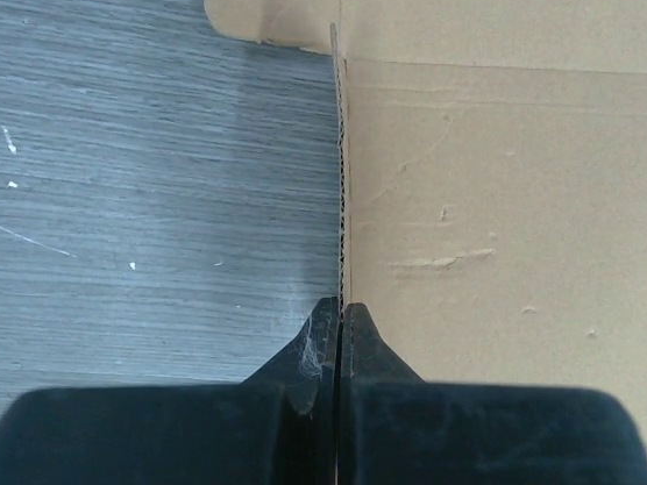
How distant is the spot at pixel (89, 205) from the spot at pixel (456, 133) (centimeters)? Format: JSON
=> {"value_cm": 15.8}
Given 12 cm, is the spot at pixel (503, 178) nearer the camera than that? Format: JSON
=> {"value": false}
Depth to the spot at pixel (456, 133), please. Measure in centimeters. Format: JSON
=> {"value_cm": 19.5}
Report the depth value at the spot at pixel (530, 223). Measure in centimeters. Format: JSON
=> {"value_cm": 20.7}
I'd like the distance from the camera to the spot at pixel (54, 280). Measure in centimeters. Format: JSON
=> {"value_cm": 20.0}
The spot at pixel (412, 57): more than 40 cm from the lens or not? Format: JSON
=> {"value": false}
